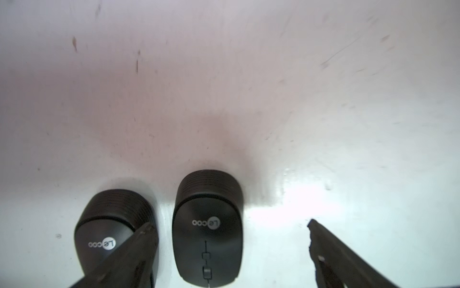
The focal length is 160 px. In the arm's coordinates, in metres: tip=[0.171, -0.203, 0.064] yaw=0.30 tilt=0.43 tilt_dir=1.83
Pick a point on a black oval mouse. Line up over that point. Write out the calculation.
Black oval mouse: pixel (207, 231)
Spot straight below the gripper: (230, 211)
Offset right in the image ≈ -0.017 m
Offset up in the image ≈ -0.016 m
Image right, in the arm's axes = (cos(yaw), sin(yaw)) = (cos(0.30), sin(0.30)) = (0.955, 0.296)
Image up, in the arm's axes = (-sin(yaw), cos(yaw)) = (-0.296, 0.955)
Move = offset right × image right + offset up × image up = -0.017 × (0.955, 0.296) + (-0.016) × (-0.296, 0.955) = (-0.011, -0.020) m
Target = tip + move = (0.171, -0.203) + (-0.011, -0.020) = (0.160, -0.223) m
Distance to move = √((-0.011)² + (-0.020)²) = 0.023 m
Lined up before the move (within 0.02 m)? 0.023 ≥ 0.02, so no
